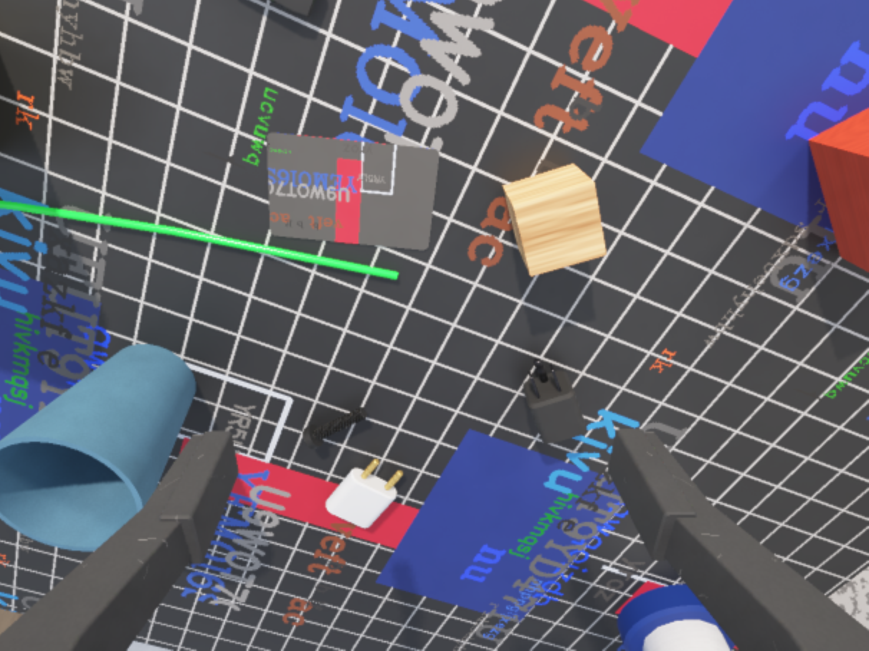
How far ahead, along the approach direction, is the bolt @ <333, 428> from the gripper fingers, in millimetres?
Approx. 149 millimetres
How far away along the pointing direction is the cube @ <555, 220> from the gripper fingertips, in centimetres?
Approx. 11.3 centimetres
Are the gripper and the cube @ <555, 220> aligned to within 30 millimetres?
Nope
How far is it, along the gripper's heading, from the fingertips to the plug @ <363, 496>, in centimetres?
Approx. 14.9 centimetres
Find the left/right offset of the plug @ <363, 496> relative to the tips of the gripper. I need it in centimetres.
3.4 centimetres to the left
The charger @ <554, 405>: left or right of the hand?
Right
